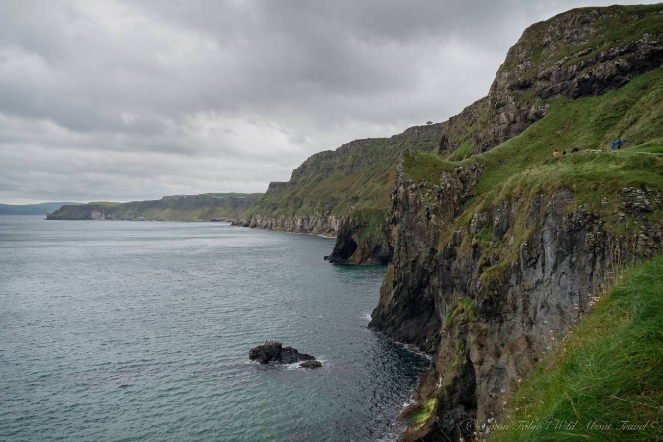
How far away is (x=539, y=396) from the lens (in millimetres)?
9414

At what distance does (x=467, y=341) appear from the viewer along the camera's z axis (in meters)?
31.7

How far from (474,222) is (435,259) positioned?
13495 mm

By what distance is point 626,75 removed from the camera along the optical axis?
57.2 metres

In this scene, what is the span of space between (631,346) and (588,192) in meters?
20.3

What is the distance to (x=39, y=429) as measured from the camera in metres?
31.9

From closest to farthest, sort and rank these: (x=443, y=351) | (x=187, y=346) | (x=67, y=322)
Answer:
(x=443, y=351) → (x=187, y=346) → (x=67, y=322)

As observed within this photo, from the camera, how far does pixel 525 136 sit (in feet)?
199

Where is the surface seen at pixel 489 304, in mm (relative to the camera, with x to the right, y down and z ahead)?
(12715, 6716, 30375)

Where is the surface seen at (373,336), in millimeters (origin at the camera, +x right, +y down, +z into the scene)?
(5957, 16392, 53562)

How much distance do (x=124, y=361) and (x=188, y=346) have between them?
7.49m

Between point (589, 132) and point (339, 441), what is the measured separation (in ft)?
168

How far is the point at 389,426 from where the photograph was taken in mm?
32219

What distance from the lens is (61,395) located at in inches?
1460

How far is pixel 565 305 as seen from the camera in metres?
23.5

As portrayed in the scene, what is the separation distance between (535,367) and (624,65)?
6505cm

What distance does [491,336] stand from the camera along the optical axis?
29734 mm

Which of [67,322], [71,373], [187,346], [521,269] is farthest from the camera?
[67,322]

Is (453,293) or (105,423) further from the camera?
(453,293)

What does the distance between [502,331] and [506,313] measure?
1.48 metres

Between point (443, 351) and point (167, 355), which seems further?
point (167, 355)

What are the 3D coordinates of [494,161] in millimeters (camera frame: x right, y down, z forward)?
(24602, -8981, 56938)

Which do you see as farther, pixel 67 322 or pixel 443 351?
pixel 67 322
